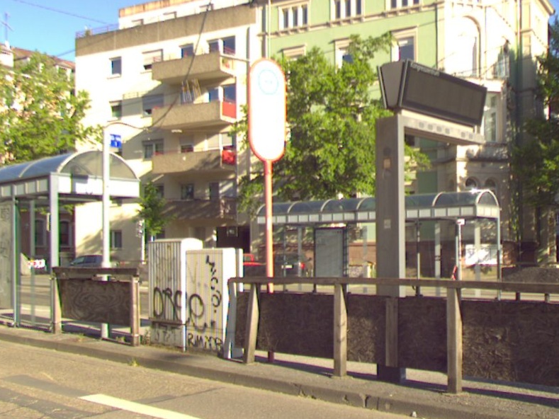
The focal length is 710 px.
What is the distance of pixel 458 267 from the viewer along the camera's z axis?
19.8 meters

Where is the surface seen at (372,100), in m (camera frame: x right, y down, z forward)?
(4.99, -5.59, 37.52)

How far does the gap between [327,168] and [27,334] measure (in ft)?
72.2

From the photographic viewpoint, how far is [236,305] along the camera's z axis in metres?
8.86

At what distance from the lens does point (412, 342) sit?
668 cm

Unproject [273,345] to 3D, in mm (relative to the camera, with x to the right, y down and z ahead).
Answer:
(-56, 1512, 8082)

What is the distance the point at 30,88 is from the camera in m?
45.2

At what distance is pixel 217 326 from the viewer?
879 cm

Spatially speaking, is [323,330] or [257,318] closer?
[323,330]

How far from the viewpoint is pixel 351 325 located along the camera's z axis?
726 centimetres

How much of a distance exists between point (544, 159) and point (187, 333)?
81.9 feet

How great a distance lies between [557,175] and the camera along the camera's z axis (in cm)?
2903

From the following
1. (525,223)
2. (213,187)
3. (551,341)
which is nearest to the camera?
(551,341)

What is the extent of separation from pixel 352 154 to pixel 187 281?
21.2m

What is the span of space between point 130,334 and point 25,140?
36.6 meters

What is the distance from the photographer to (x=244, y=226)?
41.4 m

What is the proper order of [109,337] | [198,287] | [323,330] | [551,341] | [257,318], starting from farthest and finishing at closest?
[109,337] > [198,287] > [257,318] > [323,330] > [551,341]

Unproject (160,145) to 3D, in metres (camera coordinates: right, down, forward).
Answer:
(-7.34, -3.85, 45.41)

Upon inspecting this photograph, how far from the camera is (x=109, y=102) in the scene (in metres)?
47.8

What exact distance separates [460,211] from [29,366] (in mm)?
12253

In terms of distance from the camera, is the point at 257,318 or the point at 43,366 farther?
the point at 43,366

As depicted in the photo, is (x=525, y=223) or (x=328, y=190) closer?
(x=328, y=190)

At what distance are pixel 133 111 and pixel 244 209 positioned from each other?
10.8 metres
